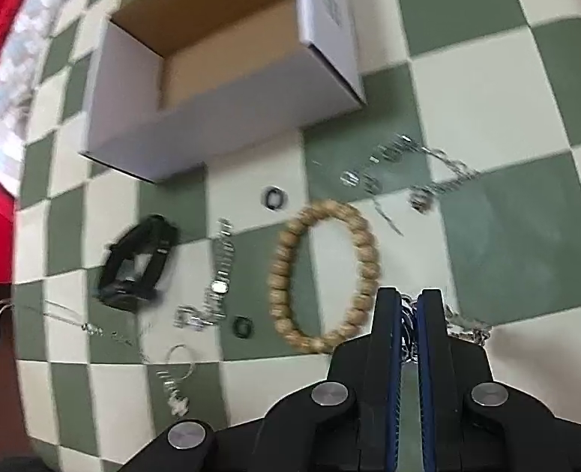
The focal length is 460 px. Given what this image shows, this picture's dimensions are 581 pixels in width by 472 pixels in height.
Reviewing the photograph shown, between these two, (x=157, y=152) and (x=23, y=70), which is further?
(x=23, y=70)

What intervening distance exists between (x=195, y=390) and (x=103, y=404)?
0.364ft

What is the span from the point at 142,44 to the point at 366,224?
24.6cm

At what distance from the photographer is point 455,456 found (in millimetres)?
62

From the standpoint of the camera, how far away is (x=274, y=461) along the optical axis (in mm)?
62

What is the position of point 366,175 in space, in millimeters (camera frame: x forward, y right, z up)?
(255, 42, 34)

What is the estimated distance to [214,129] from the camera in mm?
277

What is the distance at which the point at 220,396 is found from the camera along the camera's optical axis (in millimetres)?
283

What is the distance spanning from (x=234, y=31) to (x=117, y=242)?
0.591 feet

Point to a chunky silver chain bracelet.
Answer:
(463, 325)

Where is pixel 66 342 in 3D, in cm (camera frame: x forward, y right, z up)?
(37.9, -20.8, -9.9)

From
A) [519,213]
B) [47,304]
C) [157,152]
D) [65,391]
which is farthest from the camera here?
[47,304]

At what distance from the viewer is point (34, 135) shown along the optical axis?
1.577 feet

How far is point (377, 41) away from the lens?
10.53 inches

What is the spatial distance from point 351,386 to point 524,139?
0.19 meters

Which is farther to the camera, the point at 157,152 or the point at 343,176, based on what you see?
the point at 157,152

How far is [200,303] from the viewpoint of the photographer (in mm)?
302

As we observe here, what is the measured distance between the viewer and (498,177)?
0.22 metres
